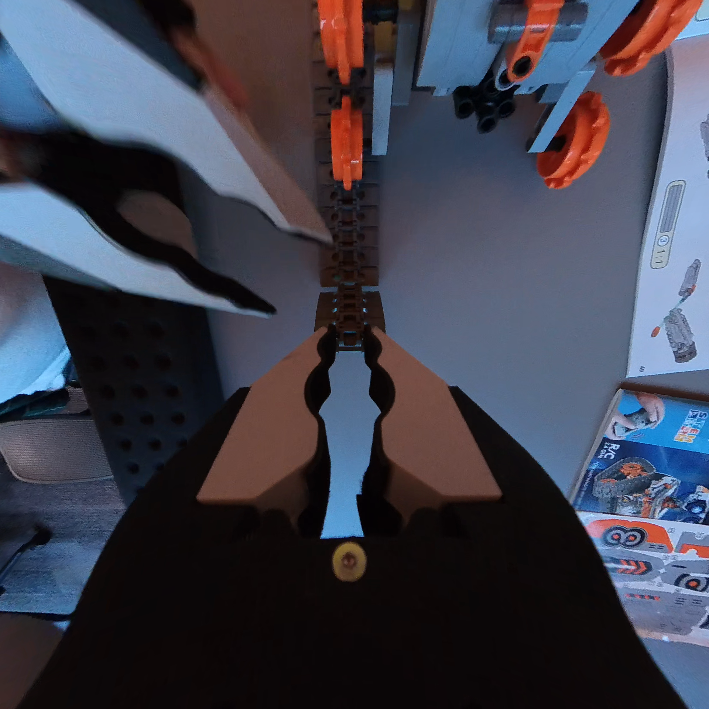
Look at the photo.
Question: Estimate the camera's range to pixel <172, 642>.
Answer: 4.2 cm.

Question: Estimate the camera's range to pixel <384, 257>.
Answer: 19.4 cm.

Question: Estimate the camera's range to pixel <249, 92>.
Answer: 17.2 cm.

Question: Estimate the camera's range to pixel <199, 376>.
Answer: 21.0 cm.

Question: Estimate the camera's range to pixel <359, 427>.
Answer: 23.1 cm.

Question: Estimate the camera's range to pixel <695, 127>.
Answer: 15.7 cm.

